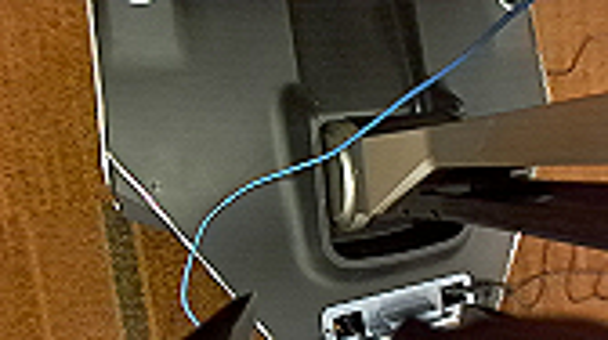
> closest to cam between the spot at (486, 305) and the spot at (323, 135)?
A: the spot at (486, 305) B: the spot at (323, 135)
B
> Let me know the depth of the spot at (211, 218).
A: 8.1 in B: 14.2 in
B
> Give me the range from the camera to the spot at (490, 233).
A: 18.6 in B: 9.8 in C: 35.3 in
A
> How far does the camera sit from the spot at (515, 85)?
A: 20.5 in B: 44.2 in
A
